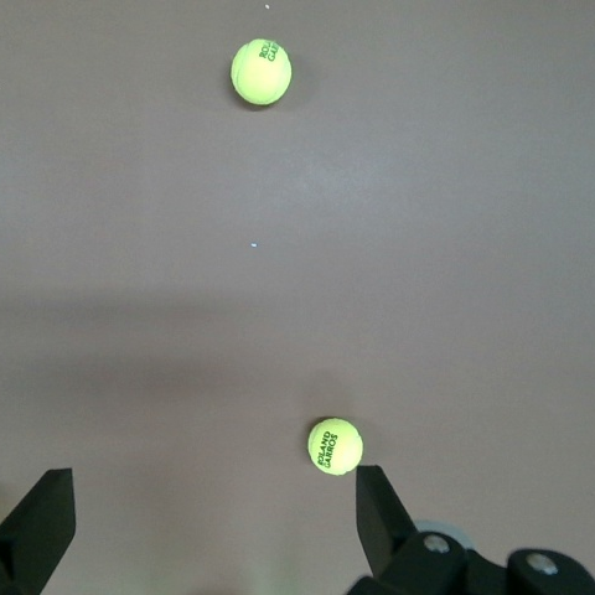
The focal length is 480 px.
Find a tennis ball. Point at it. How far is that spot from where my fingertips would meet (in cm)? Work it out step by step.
Where the fingertips would meet: pixel (215, 474), depth ≈ 16.4 cm
Tennis ball: pixel (262, 65), depth ≈ 51.6 cm
Forward = object depth - fingertip depth = 51.6 - 16.4 = 35.2 cm
Right of the fingertips ≈ 2.7 cm
Down from the fingertips ≈ -31.3 cm
Distance = sqrt(forward^2 + right^2 + down^2) = sqrt(35.2^2 + 2.7^2 + (-31.3)^2) = 47.2 cm
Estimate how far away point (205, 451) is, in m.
0.65
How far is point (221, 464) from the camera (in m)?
0.65
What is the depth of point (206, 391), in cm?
63.5
